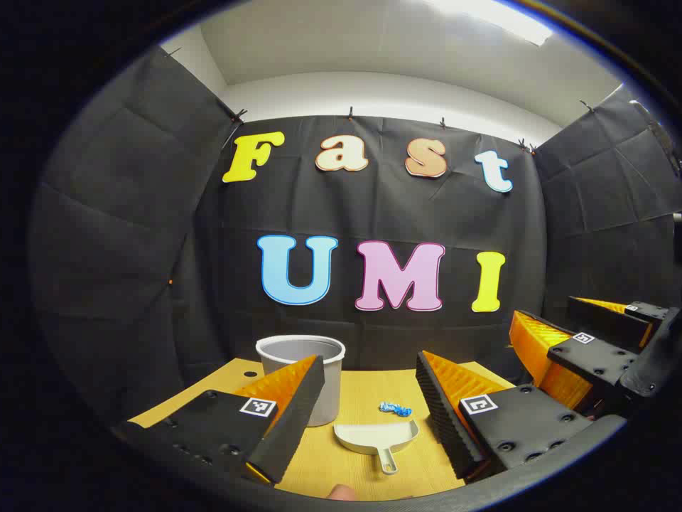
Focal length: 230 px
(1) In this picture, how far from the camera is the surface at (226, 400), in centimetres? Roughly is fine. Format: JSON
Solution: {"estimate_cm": 7}
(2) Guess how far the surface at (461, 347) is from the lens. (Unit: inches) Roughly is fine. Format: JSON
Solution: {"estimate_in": 28}
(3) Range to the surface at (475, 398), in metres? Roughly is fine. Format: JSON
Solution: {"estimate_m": 0.06}
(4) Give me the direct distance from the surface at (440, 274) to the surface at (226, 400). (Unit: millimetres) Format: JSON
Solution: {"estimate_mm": 798}
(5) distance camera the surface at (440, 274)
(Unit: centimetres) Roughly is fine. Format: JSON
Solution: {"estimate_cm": 75}
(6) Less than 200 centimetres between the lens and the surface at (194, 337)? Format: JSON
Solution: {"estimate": true}
